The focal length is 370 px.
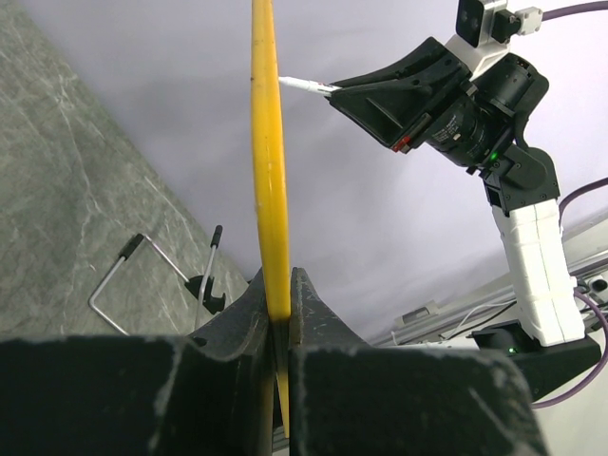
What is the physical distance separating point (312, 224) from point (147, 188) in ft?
1.029

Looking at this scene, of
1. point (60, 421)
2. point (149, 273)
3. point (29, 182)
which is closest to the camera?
point (60, 421)

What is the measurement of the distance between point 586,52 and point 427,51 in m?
0.433

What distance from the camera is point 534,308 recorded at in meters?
0.444

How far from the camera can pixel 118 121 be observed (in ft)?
2.043

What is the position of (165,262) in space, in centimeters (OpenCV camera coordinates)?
(-20.2, 4.8, 54.7)

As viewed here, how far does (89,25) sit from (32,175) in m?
0.293

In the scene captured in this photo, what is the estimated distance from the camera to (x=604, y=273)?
0.761m

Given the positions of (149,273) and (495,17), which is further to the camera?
(149,273)

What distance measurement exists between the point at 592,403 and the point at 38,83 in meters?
1.180

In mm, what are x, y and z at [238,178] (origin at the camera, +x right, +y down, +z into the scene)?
(-118, -97, 691)

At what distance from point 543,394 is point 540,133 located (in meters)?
0.454

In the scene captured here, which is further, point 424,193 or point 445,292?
point 445,292

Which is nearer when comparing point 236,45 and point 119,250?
point 119,250

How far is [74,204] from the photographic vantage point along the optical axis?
443mm

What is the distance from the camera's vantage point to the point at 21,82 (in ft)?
1.503

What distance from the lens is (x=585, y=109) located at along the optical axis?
0.646 m

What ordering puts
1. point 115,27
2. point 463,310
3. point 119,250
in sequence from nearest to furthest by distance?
point 119,250, point 115,27, point 463,310

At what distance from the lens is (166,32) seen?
22.34 inches

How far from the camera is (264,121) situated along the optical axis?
8.1 centimetres

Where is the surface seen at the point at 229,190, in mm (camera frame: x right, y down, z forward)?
(-138, -75, 702)

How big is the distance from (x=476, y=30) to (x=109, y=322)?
472 millimetres

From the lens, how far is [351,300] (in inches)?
33.77
